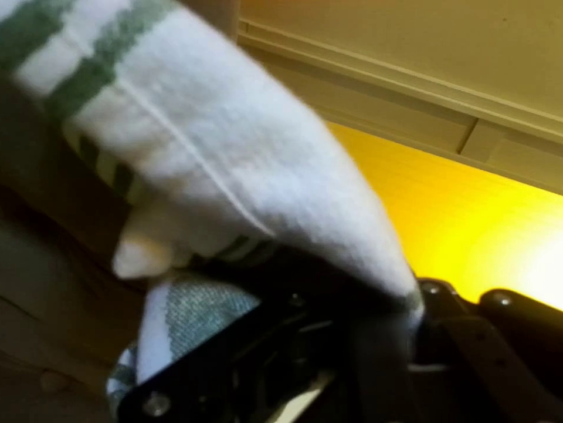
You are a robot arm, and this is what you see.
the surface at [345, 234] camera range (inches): 3.9
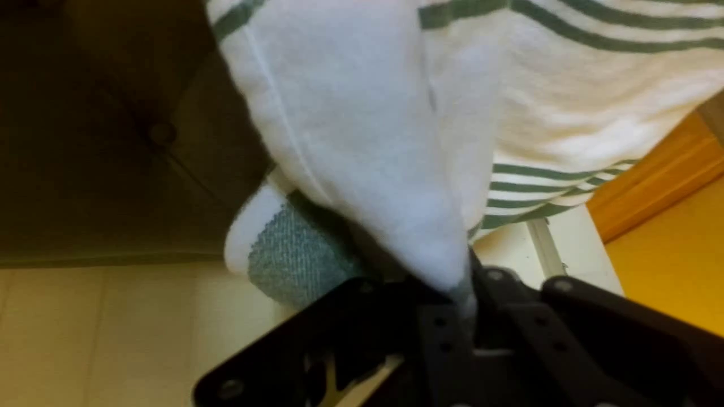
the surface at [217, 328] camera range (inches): 16.4
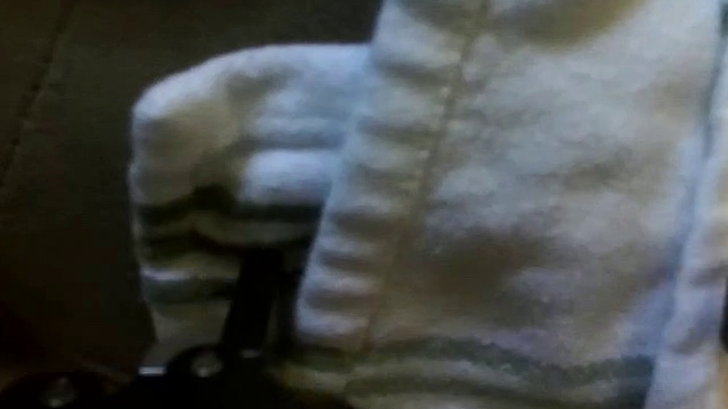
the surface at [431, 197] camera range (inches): 5.6
